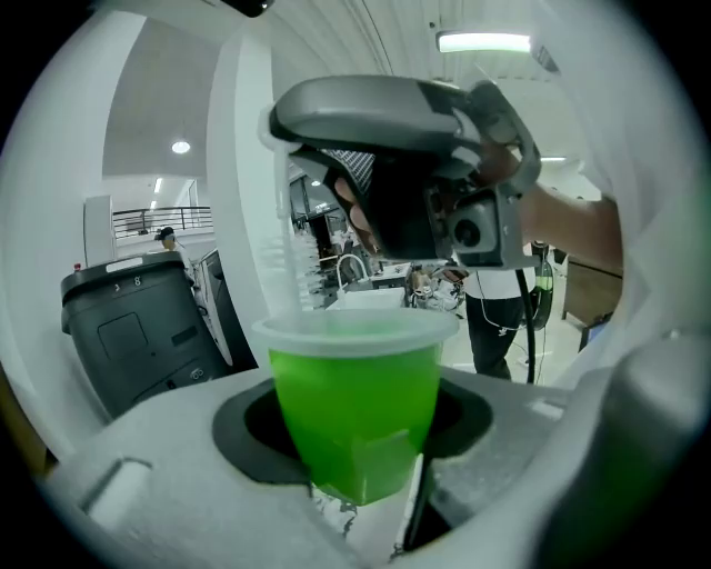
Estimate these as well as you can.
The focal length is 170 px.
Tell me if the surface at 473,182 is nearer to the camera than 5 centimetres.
no
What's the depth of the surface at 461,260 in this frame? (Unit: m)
0.109 metres
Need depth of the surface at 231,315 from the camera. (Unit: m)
0.801 metres
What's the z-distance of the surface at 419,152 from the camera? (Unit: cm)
7.0 centimetres
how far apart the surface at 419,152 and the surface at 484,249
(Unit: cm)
6.6 centimetres
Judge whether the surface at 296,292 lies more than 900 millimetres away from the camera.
no
